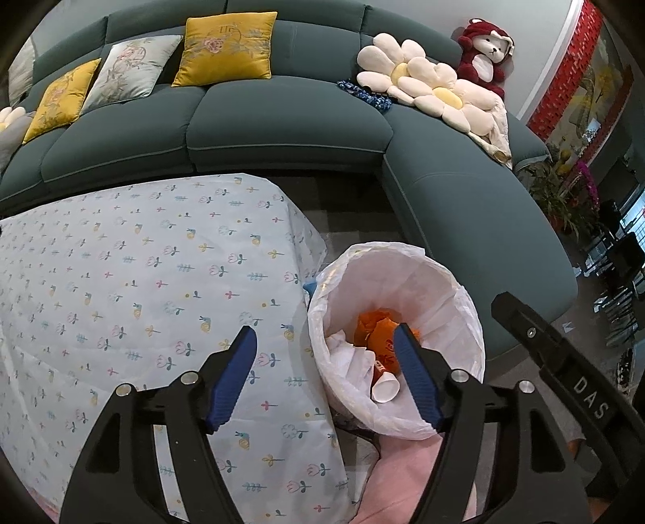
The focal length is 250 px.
Of the point at [223, 338] and the point at [172, 184], the more remote from the camera is the point at [172, 184].
Judging by eye, the point at [204, 70] is 27.6 inches from the camera.
Along the camera's viewing axis, the point at [465, 78] is 40.5 inches out.
Straight-line distance, the point at [456, 69] to the point at [172, 184]: 66.5 inches.
The distance from the camera to the point at [183, 340] is 9.4 inches.
The z-distance from the camera to the point at [456, 69] is 41.1 inches.
Seen from the camera, the point at [192, 187] lies at a depth of 14.5 inches.
